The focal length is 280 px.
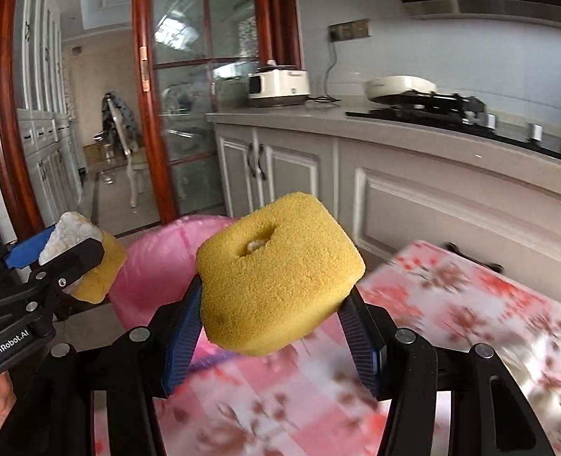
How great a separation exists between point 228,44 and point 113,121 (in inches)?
58.29

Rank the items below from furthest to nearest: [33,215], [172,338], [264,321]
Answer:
[33,215] → [264,321] → [172,338]

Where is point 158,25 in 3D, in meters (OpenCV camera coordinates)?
(-0.580, -0.962, 0.993)

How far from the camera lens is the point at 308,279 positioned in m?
0.100

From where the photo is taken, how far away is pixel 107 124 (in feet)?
6.915

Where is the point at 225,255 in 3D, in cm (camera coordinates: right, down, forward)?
(-2.2, 1.1, 11.3)

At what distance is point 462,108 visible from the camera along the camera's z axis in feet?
1.663

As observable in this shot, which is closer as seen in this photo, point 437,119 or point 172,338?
point 172,338

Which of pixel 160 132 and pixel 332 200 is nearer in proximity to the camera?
pixel 332 200

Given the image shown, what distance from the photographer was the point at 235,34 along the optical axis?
1.233 metres

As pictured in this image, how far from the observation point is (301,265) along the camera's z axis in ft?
0.339

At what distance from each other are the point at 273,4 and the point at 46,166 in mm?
1810

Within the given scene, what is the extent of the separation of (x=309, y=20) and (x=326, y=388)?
1567mm

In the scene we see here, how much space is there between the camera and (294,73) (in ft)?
3.602

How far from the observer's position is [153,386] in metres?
0.061

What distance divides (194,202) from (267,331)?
1.462m

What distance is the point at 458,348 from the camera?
26.5 centimetres

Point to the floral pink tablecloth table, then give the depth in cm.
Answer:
(497, 321), 28.1 cm
